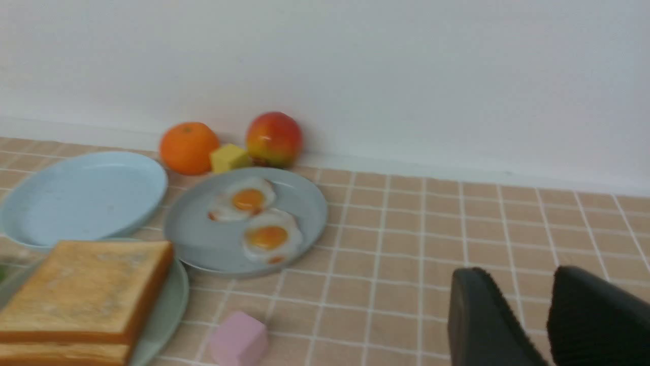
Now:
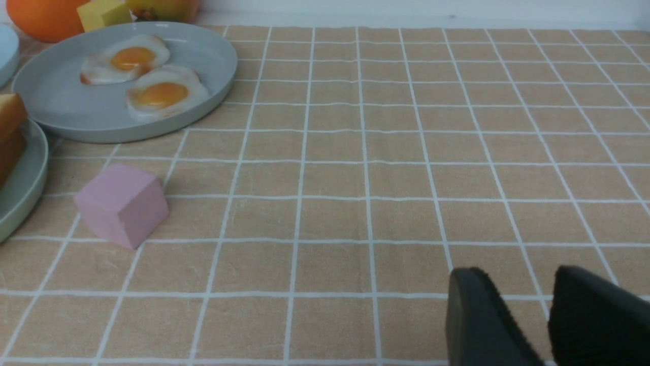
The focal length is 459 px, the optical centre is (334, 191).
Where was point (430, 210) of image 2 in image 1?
out of view
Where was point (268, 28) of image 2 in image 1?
[352, 173]
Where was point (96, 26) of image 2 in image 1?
[223, 170]
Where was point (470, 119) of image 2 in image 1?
[513, 284]
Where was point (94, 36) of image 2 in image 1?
[221, 178]
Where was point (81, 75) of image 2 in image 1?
[209, 213]
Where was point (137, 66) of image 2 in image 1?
[251, 207]
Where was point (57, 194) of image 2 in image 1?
[189, 321]
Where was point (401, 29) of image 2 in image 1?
[462, 183]
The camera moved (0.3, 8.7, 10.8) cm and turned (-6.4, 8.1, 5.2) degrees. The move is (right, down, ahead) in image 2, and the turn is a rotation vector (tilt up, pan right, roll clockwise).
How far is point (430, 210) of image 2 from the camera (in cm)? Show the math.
Same point in image 1: out of view, so can't triangulate
Depth: about 31.1 cm
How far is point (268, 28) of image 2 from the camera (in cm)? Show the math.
Same point in image 1: (352, 173)
Lens distortion: small
With the camera's turn undone = (352, 173) rotated by (6.4, -8.1, -5.2) degrees = (283, 122)
Shift in y = 122 - 28 = 94 px
Pixels from centre = 122 - 191 = -69 px
Depth = (focal length * move down - pixels from centre * move ahead) / shift = (459 * 8.7 - (-69) * 10.8) / 94 = (3993.3 - (-745.2)) / 94 = 4738.5 / 94 = 50.4 cm
